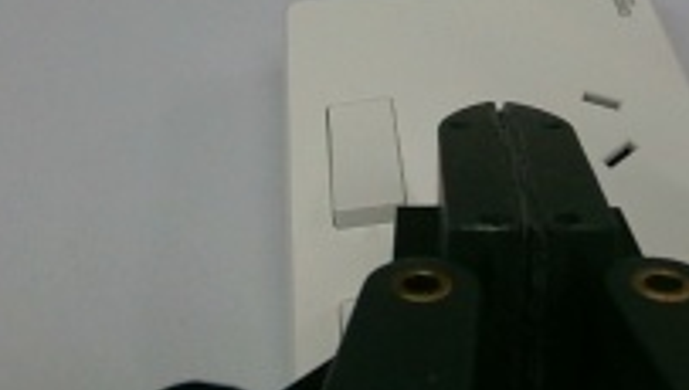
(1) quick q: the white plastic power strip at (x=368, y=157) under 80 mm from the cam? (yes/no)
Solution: No.
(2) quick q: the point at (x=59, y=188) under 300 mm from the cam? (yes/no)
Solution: Yes.
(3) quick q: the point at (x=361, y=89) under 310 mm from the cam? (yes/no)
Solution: Yes.
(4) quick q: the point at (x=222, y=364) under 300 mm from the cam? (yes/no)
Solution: Yes.
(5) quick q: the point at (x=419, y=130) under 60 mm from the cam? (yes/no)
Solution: No.
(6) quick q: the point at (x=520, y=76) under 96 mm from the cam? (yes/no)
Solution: No.
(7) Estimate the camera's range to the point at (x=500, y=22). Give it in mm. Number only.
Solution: 162
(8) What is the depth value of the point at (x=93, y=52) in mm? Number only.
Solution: 209
